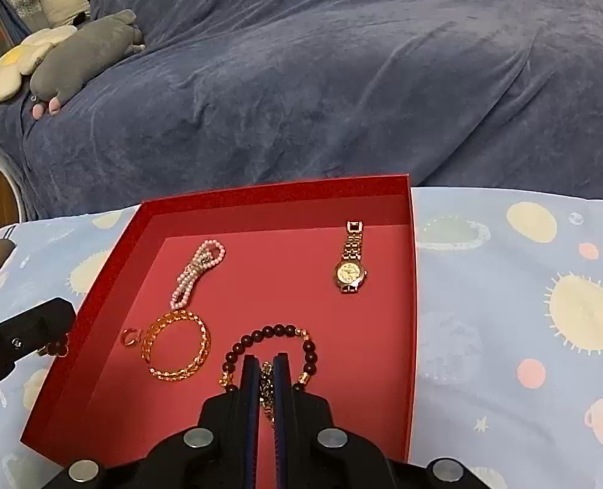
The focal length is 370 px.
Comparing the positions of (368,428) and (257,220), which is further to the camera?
(257,220)

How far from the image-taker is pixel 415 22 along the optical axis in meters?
0.649

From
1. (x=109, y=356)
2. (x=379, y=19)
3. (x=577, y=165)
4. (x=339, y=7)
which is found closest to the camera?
(x=109, y=356)

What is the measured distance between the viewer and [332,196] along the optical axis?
29.0 cm

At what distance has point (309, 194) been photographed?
292mm

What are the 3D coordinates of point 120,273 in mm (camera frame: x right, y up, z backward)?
(-156, -24, -295)

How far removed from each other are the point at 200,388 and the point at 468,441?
0.177m

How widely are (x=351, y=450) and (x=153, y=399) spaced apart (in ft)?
0.701

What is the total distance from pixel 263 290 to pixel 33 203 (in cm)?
117.7

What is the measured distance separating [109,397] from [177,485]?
234 mm

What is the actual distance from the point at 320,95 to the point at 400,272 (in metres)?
0.526

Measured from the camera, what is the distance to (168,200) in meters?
0.321

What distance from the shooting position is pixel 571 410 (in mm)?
165

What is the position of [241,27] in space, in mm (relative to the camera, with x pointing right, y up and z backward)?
(-155, 621, -924)

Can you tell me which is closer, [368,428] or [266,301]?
[368,428]

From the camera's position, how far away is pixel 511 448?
0.538ft

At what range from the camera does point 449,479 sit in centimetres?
6.1

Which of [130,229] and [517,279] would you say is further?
[130,229]

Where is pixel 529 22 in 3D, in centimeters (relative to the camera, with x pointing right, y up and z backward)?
(50.5, 48.4, -58.8)

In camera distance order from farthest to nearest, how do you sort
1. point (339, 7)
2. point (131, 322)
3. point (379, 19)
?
point (339, 7)
point (379, 19)
point (131, 322)

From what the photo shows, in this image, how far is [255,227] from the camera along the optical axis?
32.7 centimetres

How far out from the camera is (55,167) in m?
0.937

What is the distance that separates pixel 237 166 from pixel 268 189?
554mm
